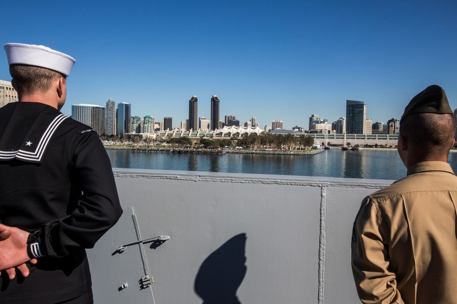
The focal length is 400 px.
Input: Give me the range from the camera to the white sailor cap near (39,57).
Output: Somewhere near 1.42 m.
